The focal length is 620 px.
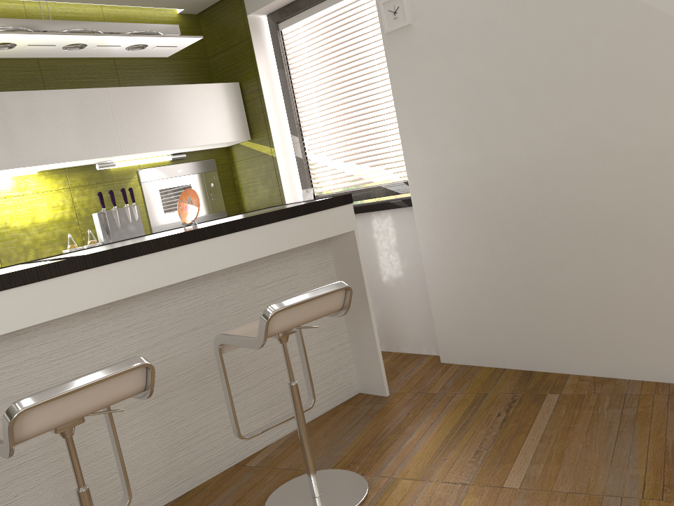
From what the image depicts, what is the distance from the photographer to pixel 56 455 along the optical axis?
237cm

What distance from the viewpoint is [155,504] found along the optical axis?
104 inches

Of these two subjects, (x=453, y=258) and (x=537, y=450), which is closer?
(x=537, y=450)

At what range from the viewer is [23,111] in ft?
11.7

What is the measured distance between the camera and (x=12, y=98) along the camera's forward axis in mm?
3531

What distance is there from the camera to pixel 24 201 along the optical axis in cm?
386

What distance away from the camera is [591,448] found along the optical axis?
96.2 inches

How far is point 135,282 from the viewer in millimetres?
2418

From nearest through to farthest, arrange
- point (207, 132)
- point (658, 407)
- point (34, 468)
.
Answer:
1. point (34, 468)
2. point (658, 407)
3. point (207, 132)

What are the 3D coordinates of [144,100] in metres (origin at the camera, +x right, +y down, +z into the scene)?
(-1.27, -1.01, 4.11)

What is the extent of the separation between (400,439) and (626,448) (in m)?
0.95

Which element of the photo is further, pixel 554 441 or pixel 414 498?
pixel 554 441

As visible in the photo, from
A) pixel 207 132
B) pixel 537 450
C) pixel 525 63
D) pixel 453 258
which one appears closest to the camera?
pixel 537 450

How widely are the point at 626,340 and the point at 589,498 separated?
3.60 feet

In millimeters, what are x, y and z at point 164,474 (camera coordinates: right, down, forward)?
(-748, 959, 2680)

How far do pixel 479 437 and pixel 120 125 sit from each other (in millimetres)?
2881

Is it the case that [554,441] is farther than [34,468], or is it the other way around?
[554,441]

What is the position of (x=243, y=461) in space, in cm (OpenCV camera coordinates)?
(-45, 99, 296)

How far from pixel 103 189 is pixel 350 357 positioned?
6.81 ft

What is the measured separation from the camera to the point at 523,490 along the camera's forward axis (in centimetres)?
224

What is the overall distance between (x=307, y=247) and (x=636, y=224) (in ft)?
5.28

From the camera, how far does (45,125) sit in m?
3.65

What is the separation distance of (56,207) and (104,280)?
1948 mm
